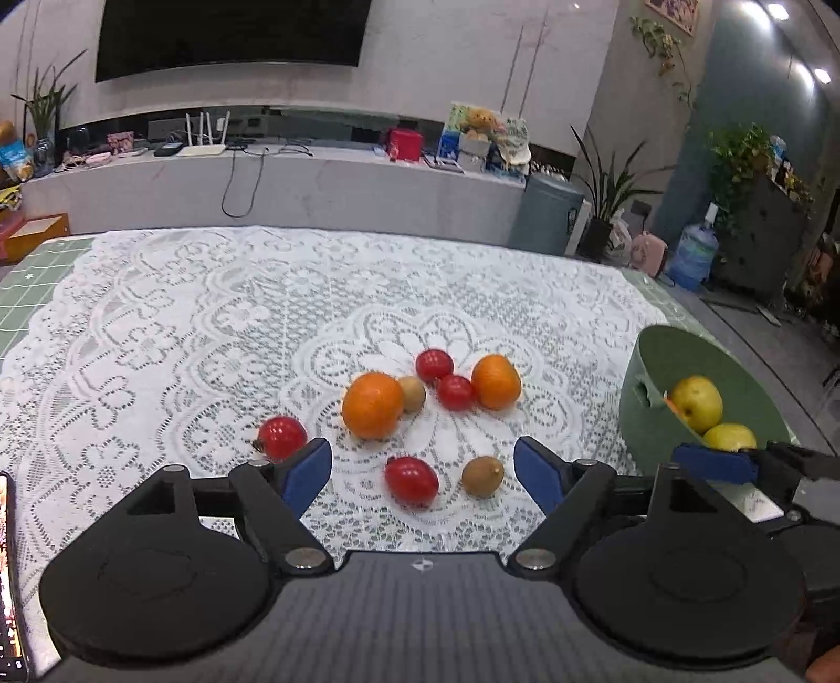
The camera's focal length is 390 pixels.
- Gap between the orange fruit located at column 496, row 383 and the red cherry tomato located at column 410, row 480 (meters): 0.087
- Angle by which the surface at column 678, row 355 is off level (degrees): 70
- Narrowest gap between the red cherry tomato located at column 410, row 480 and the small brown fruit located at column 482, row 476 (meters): 0.021
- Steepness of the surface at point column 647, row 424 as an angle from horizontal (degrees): 74
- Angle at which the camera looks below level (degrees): 36
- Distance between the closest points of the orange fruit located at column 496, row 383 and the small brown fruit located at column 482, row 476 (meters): 0.063
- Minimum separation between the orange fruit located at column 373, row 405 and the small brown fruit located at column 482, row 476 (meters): 0.052
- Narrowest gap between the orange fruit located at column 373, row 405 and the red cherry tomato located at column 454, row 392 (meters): 0.046
